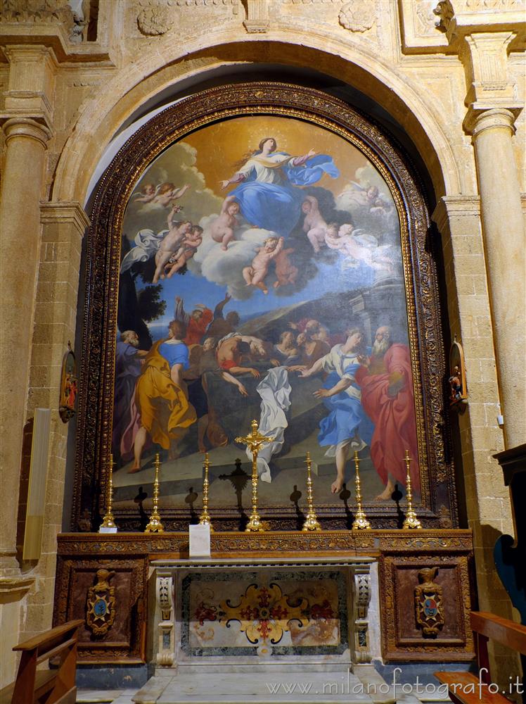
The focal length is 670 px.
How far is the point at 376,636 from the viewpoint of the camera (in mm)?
6078

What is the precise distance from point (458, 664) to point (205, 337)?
4010 mm

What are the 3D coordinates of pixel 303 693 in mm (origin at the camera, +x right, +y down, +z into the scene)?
(319, 2686, 5285)

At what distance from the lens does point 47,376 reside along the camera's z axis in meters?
6.65

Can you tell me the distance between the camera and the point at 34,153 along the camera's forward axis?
704cm

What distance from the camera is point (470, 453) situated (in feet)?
20.8

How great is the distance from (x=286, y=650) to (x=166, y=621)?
1096 mm

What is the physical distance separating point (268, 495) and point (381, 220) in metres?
3.31

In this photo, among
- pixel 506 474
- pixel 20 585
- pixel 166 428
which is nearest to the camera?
pixel 506 474

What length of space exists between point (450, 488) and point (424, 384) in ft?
3.56

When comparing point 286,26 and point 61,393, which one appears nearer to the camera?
point 61,393

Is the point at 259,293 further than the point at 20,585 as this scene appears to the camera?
Yes

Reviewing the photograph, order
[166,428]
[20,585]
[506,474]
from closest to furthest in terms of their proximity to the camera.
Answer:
[506,474]
[20,585]
[166,428]

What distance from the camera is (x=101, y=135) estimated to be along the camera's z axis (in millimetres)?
7586

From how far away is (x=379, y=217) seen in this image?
7613 millimetres

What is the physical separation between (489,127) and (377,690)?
17.8ft

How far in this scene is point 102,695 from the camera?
579 cm

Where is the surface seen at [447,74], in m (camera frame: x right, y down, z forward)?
(2.06, -3.09, 7.48)

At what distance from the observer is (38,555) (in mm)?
6055

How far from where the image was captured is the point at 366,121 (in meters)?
7.96

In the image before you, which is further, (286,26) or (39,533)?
(286,26)

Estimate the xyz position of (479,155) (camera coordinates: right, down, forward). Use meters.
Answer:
(2.22, -2.01, 6.87)

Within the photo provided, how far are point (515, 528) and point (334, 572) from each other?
6.45 ft
